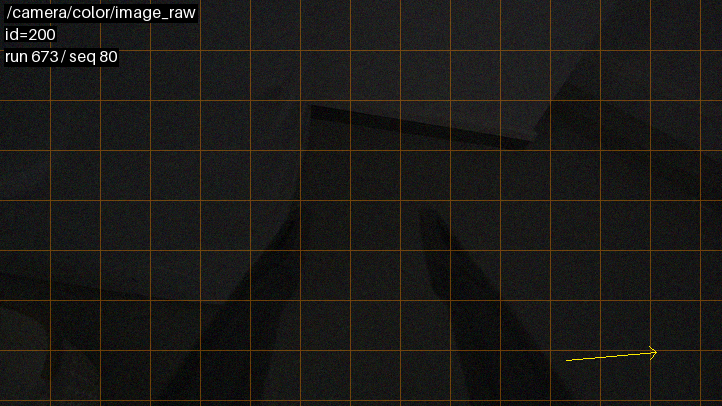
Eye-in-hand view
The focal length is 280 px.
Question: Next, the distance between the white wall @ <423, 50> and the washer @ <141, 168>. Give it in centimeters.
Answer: 68.5 cm.

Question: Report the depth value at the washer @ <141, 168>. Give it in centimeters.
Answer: 20.9 cm.

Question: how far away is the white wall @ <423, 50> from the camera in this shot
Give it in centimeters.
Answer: 69.6 cm.

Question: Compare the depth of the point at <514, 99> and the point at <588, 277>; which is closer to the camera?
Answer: The point at <588, 277>.

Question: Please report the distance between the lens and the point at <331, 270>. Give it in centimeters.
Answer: 51.5 cm.

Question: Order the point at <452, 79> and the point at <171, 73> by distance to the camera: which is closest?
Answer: The point at <171, 73>.

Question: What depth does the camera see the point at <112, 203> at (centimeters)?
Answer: 24.1 cm.

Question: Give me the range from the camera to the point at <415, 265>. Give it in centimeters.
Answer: 54.7 cm.

